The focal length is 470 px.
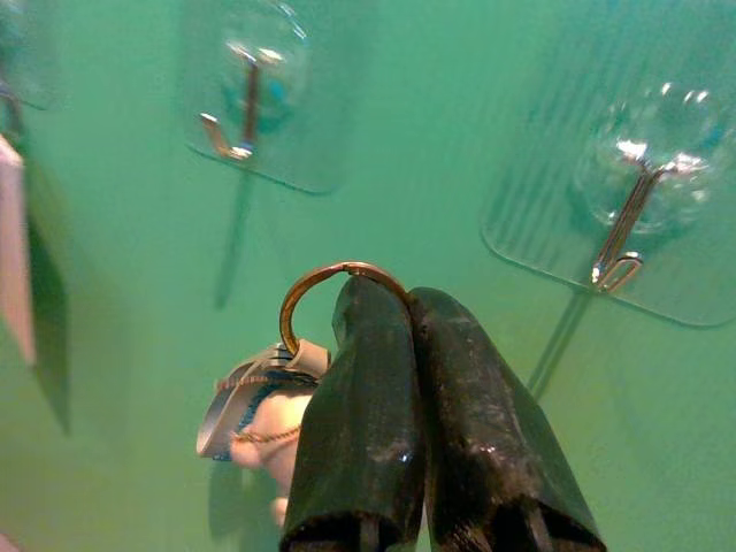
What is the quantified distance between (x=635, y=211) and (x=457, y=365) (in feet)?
0.224

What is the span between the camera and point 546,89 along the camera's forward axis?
4.12 inches

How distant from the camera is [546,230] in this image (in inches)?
4.44

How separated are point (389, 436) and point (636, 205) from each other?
8.4 centimetres

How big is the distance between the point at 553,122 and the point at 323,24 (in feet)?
0.205

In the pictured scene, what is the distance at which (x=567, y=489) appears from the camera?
2.19 inches

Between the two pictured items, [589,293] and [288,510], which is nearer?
[288,510]

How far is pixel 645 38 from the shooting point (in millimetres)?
95

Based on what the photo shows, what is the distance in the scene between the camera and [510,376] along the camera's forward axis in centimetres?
6.6

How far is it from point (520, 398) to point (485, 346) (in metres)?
0.010

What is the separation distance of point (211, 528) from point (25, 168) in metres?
0.157

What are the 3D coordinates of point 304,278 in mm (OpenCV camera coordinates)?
(-17, 2, 130)

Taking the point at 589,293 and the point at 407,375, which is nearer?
the point at 407,375

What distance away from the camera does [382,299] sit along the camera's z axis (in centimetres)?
9.1

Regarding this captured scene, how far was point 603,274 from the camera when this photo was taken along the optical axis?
4.40 inches

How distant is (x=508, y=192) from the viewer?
0.372 ft

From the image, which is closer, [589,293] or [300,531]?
[300,531]

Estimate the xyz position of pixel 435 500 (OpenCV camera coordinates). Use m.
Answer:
(0.009, 0.030, 0.061)

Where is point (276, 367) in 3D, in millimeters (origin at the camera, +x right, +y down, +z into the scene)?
(-22, 23, 113)

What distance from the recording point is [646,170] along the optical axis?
10.3 centimetres
